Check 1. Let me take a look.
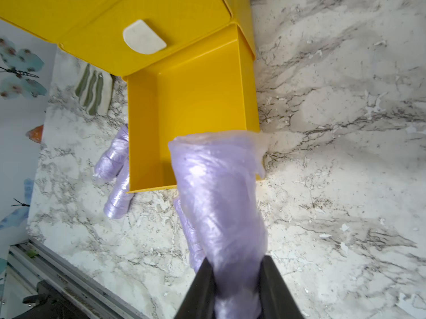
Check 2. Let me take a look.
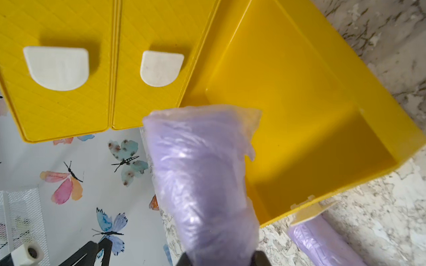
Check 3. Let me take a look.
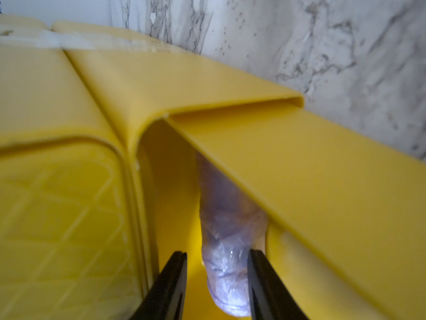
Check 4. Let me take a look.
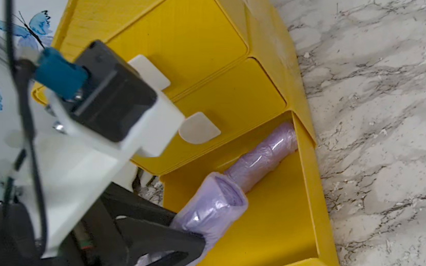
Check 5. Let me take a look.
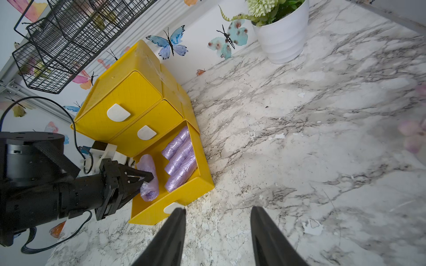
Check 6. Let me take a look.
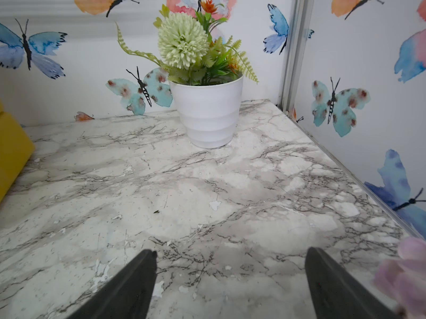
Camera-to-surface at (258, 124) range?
around 15.9 inches
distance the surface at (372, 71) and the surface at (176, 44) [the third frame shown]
around 5.4 inches
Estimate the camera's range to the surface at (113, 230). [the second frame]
around 26.4 inches
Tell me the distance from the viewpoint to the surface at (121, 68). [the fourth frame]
around 6.5 inches
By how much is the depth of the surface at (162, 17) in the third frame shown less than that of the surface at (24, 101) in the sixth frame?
10.5 inches
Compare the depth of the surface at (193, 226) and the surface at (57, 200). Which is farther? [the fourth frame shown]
the surface at (193, 226)
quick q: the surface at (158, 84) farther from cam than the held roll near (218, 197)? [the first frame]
yes
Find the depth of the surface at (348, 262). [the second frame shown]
around 7.0 inches
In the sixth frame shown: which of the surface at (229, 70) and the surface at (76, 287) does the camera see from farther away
the surface at (229, 70)
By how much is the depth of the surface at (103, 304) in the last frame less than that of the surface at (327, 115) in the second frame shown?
4.9 inches
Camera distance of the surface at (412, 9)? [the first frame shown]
around 7.0 inches
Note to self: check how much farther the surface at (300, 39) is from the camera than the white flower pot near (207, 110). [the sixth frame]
around 4.8 inches
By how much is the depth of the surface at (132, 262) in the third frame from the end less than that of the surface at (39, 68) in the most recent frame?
8.2 inches
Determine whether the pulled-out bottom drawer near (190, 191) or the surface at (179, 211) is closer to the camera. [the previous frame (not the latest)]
the surface at (179, 211)
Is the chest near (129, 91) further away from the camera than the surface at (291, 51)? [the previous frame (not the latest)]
no
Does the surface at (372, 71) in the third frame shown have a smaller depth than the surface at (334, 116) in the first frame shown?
yes
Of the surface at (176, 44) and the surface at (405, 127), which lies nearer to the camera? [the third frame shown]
the surface at (405, 127)
